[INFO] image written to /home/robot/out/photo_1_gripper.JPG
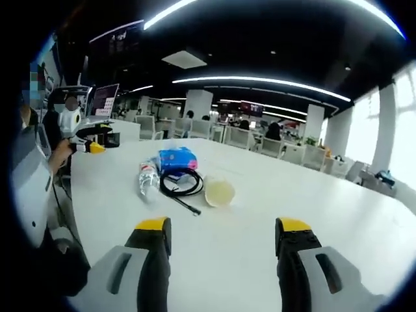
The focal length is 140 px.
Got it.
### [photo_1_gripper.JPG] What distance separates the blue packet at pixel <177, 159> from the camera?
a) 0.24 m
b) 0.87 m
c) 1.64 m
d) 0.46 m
d

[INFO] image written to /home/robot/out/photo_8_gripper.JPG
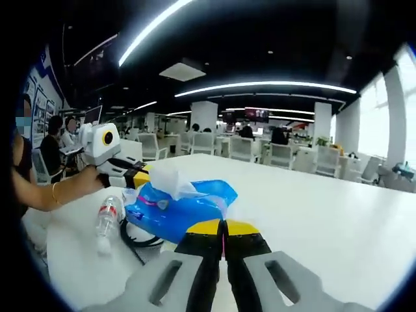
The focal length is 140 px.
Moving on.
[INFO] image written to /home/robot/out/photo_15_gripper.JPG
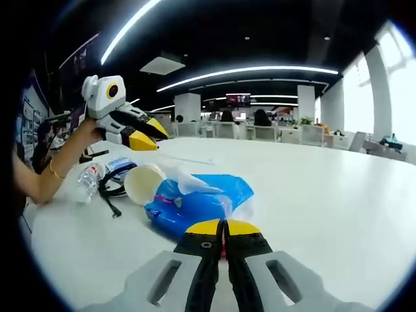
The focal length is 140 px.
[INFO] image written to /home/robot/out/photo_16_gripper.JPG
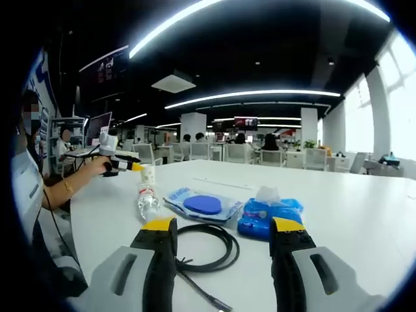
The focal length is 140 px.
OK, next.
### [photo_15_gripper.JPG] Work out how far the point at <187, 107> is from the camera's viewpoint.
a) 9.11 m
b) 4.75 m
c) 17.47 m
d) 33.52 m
b

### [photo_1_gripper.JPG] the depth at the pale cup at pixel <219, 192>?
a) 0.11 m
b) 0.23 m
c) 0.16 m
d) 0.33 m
d

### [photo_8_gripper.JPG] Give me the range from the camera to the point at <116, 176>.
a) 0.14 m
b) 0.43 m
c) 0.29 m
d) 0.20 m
d

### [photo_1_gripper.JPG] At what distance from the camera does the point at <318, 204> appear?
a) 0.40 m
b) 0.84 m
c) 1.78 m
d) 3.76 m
a

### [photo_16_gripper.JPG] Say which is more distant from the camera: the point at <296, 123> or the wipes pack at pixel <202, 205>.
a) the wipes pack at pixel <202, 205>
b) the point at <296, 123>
b

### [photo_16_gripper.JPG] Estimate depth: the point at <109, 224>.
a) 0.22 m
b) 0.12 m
a

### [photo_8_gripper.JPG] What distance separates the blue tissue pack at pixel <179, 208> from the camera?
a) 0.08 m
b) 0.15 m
b

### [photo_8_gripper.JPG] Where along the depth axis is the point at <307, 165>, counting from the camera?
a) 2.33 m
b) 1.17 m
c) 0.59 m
a

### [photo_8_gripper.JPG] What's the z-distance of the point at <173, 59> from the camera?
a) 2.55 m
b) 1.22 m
a

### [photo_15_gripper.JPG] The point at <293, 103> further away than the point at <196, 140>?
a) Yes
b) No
a

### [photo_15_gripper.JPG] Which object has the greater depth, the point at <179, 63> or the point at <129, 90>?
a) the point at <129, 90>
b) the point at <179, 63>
a

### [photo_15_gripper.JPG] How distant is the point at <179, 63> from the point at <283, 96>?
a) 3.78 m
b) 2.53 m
a

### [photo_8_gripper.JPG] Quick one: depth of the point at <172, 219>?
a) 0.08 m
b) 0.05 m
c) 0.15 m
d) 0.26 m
c

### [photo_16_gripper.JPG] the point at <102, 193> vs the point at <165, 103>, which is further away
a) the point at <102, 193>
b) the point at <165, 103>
b

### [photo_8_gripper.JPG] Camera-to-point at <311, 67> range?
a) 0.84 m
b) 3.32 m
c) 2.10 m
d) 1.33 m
c

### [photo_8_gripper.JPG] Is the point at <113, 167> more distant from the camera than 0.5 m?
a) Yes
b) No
b

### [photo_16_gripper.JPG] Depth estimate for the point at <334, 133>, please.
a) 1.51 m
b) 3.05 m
b

